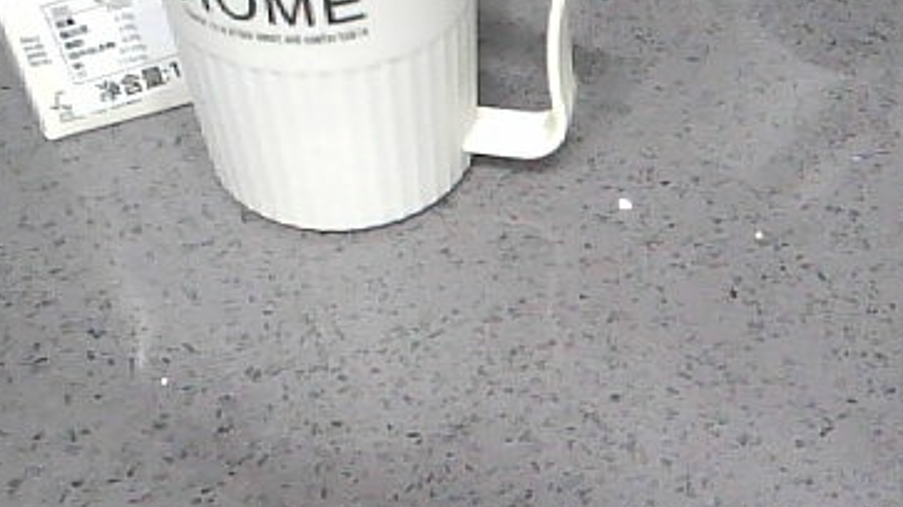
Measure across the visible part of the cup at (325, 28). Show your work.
Physical size ≈ 9.8 cm
Endpoints: (172, 28), (568, 28)
Size in the image = 568 - 172 = 396 px
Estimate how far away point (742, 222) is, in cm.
34.6
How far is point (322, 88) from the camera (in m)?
0.296
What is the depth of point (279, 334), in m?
0.312
